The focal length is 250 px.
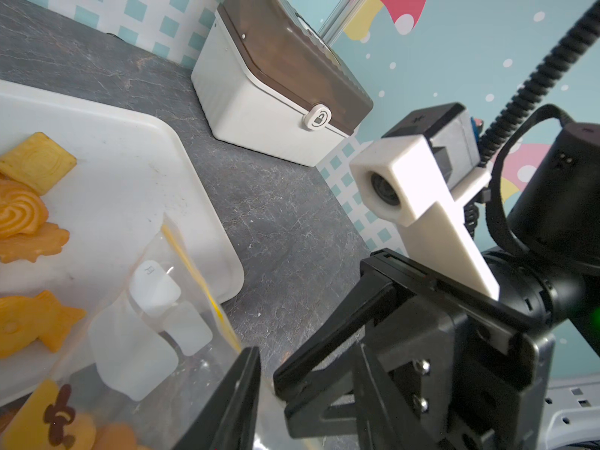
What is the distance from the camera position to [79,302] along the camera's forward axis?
8.11 inches

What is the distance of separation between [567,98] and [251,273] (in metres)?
0.64

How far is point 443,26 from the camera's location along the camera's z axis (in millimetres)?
550

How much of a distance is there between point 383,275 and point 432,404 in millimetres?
58

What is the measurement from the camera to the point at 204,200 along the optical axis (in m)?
0.35

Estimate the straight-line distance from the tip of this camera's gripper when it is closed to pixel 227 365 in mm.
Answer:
67

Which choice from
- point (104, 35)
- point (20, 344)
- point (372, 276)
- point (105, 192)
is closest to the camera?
point (372, 276)

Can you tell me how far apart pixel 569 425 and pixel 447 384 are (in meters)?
0.34

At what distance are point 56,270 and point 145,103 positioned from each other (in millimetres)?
275

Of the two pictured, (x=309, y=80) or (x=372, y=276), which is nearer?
(x=372, y=276)

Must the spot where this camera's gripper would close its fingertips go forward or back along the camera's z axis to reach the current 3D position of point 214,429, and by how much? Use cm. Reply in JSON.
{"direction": "back", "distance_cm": 3.6}

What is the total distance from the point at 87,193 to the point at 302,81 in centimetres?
33.7

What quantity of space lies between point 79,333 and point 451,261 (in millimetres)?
258

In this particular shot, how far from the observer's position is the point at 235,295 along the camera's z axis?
1.015 feet

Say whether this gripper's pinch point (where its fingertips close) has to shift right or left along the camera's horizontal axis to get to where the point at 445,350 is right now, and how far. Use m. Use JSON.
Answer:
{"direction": "right", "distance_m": 0.060}

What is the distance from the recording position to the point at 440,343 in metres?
0.10

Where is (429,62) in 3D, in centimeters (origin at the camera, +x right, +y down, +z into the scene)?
(30.2, -35.7, 57.3)

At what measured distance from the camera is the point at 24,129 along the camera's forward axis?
0.24 meters

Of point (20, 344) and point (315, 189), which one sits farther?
point (315, 189)

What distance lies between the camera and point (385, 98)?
0.63m

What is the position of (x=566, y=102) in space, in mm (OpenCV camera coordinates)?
(500, -215, 456)

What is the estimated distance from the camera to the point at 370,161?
4.10 inches

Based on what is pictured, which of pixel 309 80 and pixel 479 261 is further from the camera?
pixel 309 80

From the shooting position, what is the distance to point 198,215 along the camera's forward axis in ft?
1.09

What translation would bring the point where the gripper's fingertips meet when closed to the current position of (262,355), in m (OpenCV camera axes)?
(-0.044, 0.090, 0.193)

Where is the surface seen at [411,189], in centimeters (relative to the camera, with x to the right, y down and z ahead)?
(4.3, -1.3, 9.5)

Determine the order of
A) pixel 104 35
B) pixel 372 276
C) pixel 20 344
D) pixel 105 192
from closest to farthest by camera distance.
1. pixel 372 276
2. pixel 20 344
3. pixel 105 192
4. pixel 104 35
